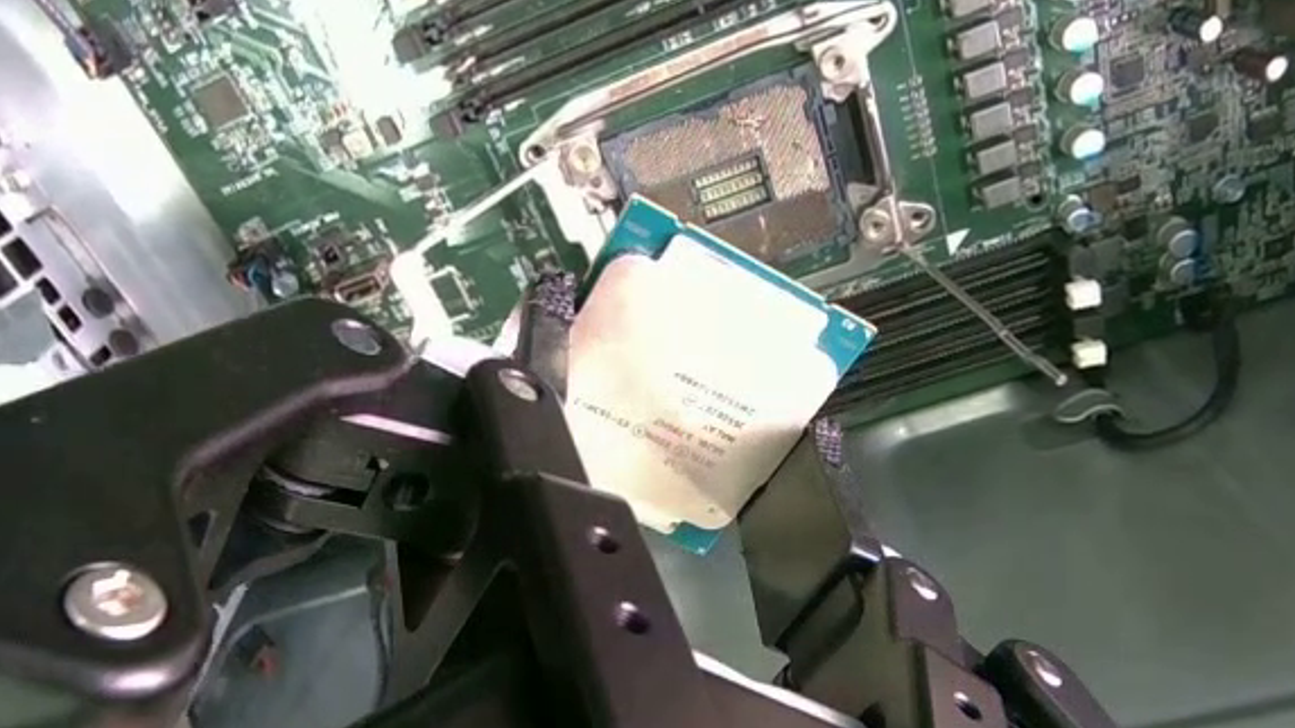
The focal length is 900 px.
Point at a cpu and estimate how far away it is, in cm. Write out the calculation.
Position in the image: (710, 396)
Edge pixels: (574, 319), (792, 443)
Size in the image = sqrt((792 - 574)^2 + (443 - 319)^2) = 251 px
Physical size: about 4.3 cm
Distance from the camera = focal length * physical size / size in the image = 900 * 4.3 / 251 = 15.4 cm
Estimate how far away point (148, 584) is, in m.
0.064
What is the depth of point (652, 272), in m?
0.136
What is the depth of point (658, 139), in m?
0.240
